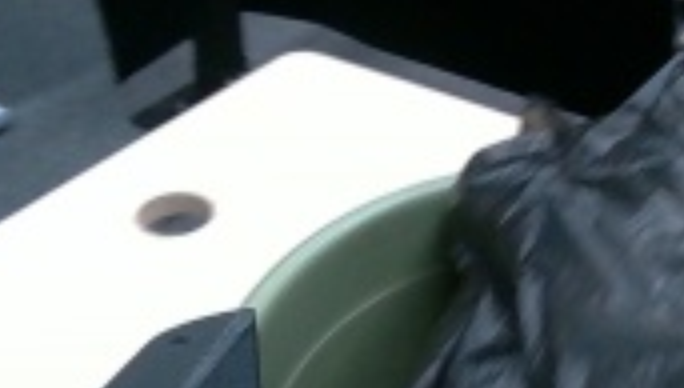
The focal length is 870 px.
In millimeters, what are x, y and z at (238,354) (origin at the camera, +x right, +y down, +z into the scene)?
(-11, 17, 94)

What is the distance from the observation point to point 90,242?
581 mm

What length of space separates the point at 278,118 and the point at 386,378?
436 millimetres

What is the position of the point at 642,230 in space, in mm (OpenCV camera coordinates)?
(77, 9, 215)

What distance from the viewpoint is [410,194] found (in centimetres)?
27.5

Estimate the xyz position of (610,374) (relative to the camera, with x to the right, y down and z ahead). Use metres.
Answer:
(0.056, 0.037, 0.173)

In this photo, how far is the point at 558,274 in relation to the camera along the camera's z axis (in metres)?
0.204

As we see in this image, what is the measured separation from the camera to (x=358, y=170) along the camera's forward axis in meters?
0.642

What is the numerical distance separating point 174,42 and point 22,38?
668mm

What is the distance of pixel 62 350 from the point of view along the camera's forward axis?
0.501 meters

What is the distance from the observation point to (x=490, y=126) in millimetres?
692

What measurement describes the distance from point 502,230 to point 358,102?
0.502 m

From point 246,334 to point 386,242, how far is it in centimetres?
17.8

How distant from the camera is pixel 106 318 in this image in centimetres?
52.0

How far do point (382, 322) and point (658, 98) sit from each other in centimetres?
11.2

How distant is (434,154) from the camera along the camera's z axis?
2.157ft

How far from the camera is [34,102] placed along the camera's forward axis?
6.872ft
